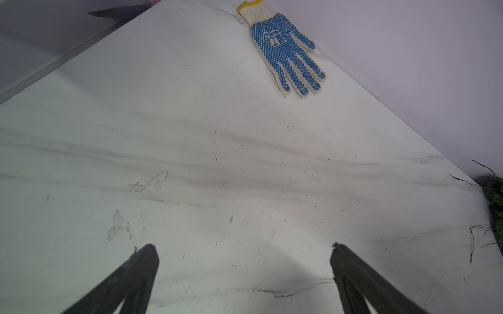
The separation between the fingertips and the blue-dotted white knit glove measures 39cm.
